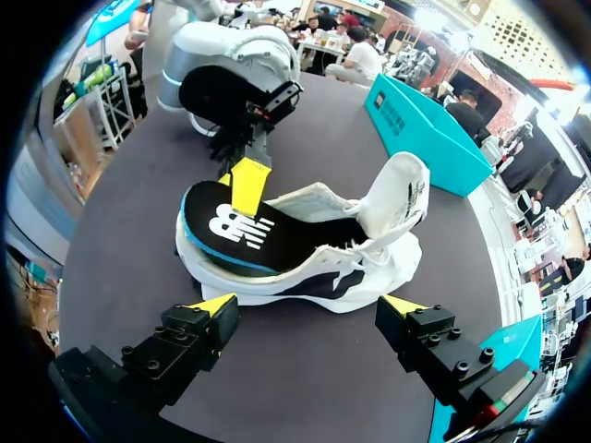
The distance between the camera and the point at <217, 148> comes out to 19 cm.
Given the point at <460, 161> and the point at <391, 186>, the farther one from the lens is the point at <460, 161>.
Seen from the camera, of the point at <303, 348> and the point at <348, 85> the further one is the point at <348, 85>.
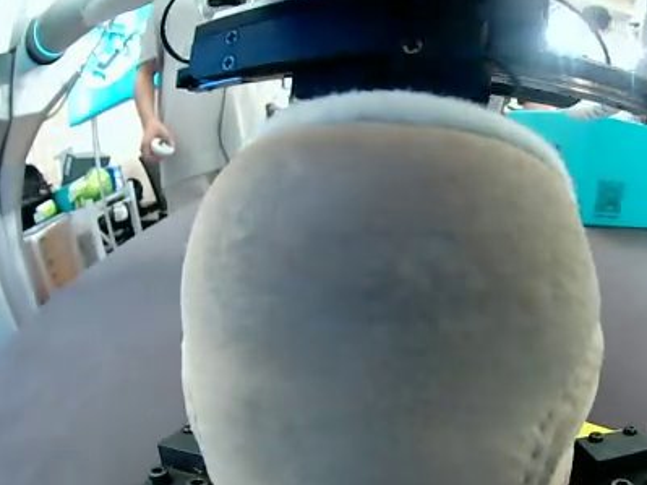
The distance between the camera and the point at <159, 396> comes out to 16 cm.
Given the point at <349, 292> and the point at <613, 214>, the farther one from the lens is the point at <613, 214>.
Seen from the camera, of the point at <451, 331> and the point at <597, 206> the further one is the point at <597, 206>.
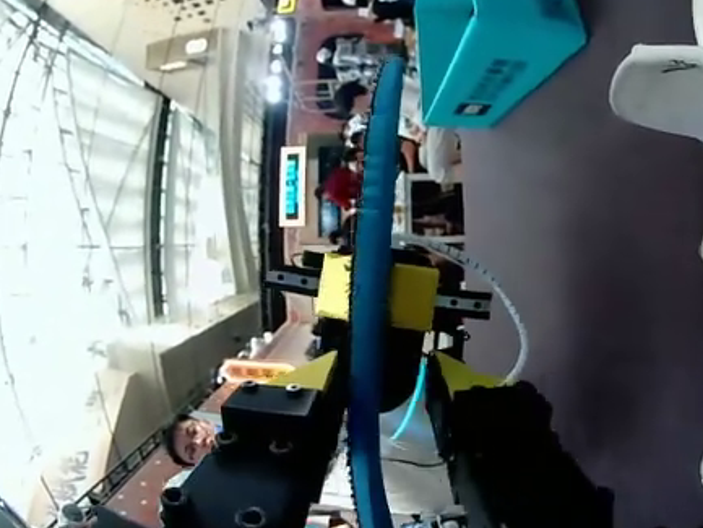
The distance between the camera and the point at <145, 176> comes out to 518 cm.
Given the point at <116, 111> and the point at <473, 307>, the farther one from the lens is the point at <116, 111>.
